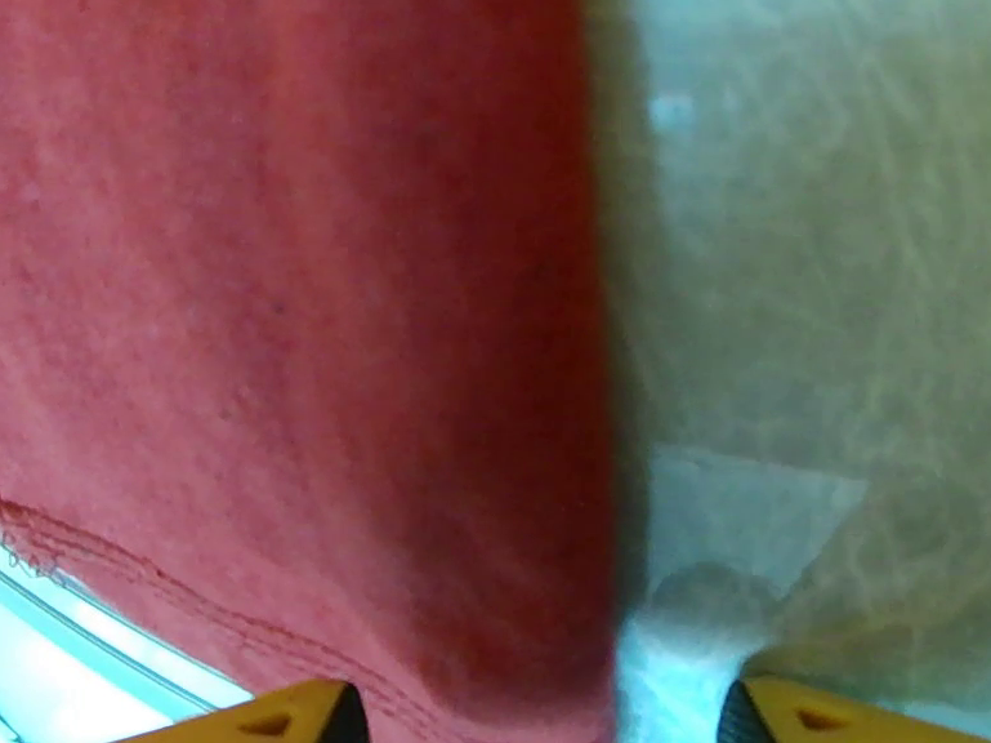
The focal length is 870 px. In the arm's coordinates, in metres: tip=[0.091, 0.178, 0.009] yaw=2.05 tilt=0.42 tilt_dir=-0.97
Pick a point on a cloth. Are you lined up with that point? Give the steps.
Cloth: pixel (137, 18)
Where the gripper would land: (535, 689)
Error right in the image: about -0.040 m
Error up in the image: about 0.070 m
Image right, in the arm's axes = (cos(yaw), sin(yaw)) = (cos(2.05), sin(2.05)) = (-0.461, 0.887)
Image up, in the arm's axes = (-sin(yaw), cos(yaw)) = (-0.887, -0.461)
Move = error right * image right + error up * image up = -0.040 * (-0.461, 0.887) + 0.070 * (-0.887, -0.461) = (-0.044, -0.068) m
New position = tip + move = (0.091, 0.178) + (-0.044, -0.068) = (0.047, 0.110) m
Length of the move = sqrt((-0.044)^2 + (-0.068)^2) = 0.081 m
Lined up (within 0.02 m)? 0.081 >= 0.02, so no
